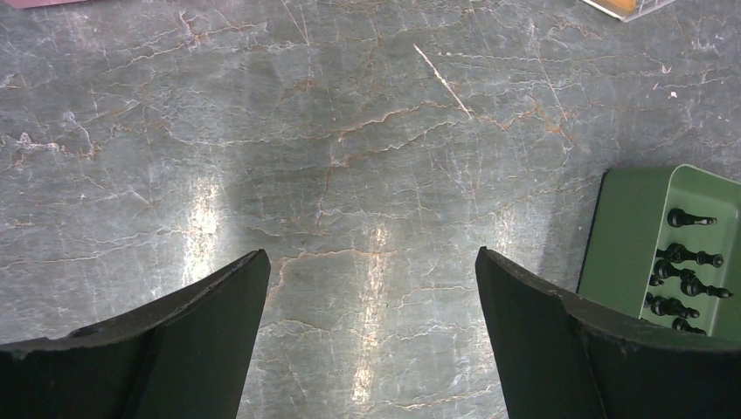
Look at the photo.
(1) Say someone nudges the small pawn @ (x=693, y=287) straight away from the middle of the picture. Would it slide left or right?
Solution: right
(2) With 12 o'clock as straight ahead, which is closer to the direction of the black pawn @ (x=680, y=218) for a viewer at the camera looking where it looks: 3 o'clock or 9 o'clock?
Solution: 3 o'clock
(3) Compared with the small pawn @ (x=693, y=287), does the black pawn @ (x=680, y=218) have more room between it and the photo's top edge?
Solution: no
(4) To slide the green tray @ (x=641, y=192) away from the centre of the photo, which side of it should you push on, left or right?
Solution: left
